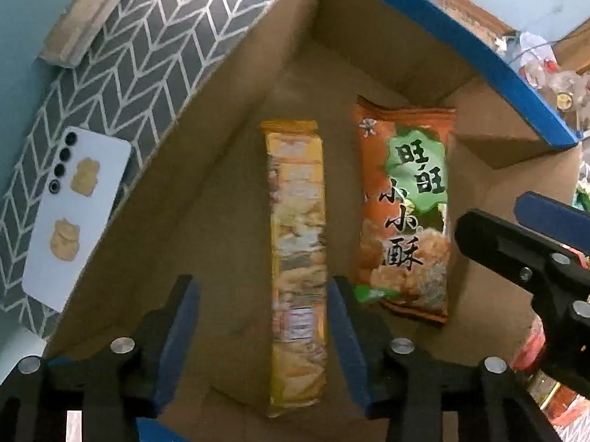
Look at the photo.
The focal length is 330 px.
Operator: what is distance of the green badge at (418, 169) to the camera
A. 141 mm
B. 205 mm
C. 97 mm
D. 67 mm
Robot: B
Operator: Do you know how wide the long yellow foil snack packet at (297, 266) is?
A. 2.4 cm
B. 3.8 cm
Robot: B
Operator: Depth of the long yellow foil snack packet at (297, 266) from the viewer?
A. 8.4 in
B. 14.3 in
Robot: A
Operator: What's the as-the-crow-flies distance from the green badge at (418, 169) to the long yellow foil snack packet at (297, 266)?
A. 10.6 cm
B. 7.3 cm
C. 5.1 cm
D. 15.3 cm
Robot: A
